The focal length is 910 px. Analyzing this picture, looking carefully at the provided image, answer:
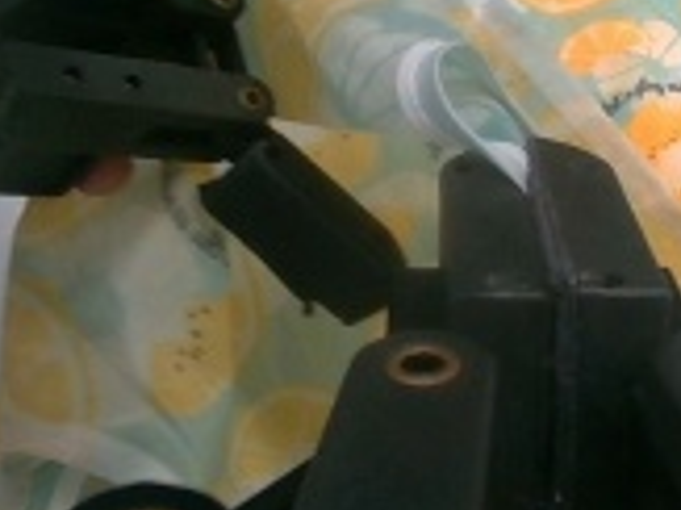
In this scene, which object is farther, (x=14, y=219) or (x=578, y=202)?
(x=14, y=219)

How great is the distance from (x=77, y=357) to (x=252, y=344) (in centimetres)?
3.5

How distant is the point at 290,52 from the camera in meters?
0.183

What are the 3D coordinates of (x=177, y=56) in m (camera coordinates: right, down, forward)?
(-0.031, -0.039, 0.178)

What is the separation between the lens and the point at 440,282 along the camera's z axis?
8.6 cm

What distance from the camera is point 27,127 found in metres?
0.151

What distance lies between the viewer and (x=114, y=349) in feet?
0.633

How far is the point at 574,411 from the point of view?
80 millimetres

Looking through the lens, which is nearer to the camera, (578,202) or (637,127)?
(578,202)

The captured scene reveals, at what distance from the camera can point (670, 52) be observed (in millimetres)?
289

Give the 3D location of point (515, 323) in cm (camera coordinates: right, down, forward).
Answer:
(1.6, 0.6, 8.1)

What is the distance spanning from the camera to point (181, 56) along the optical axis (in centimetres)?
17.8

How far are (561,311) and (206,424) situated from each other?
0.127 metres

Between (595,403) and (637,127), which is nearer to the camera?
(595,403)

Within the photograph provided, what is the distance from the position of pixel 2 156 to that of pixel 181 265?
0.048 metres

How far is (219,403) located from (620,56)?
0.180 metres

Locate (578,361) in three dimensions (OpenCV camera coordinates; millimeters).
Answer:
(21, 9, 79)

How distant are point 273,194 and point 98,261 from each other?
4.6cm

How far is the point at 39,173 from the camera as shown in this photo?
0.551 feet

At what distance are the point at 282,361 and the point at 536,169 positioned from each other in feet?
0.325

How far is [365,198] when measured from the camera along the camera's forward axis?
178 millimetres
